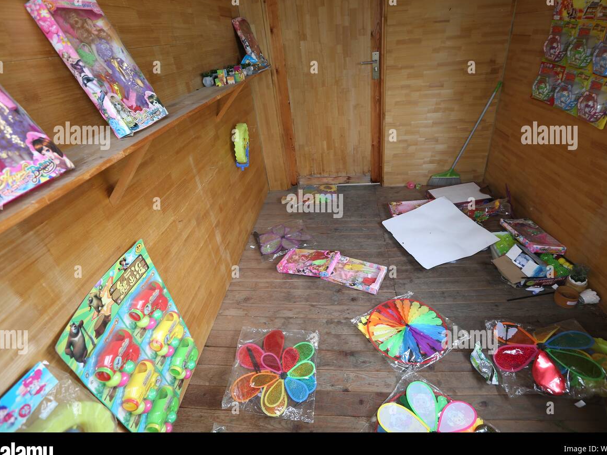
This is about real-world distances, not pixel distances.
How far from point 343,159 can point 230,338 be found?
2.24 metres

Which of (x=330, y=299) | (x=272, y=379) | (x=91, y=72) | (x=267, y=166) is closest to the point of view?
(x=91, y=72)

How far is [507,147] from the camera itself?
278cm

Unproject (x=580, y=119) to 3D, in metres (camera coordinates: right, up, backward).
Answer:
(1.67, 0.65, -1.92)

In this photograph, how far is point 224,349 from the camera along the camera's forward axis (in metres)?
1.92

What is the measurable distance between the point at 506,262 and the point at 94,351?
230 centimetres

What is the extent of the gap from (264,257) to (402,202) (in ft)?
4.45

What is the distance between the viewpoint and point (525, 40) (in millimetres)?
2433

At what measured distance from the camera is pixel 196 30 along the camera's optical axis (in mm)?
2016

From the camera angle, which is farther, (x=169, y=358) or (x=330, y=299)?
(x=330, y=299)

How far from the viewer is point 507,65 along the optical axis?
271 cm

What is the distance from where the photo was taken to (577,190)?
6.41 feet

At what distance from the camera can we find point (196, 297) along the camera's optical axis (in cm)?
187

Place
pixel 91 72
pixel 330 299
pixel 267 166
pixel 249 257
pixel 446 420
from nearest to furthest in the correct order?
pixel 91 72 → pixel 446 420 → pixel 330 299 → pixel 249 257 → pixel 267 166

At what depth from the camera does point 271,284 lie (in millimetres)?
2334

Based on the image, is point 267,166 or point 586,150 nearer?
point 586,150

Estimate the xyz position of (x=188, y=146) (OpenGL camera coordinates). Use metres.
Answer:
(-0.64, 0.45, -1.87)

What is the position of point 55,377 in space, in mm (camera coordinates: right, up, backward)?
(-730, -444, -997)

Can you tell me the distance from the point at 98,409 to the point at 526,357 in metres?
1.85

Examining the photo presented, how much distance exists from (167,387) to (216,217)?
1051 mm

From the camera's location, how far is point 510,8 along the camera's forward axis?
8.36 feet

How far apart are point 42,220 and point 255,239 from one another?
1.88 m

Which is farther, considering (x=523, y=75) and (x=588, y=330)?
(x=523, y=75)
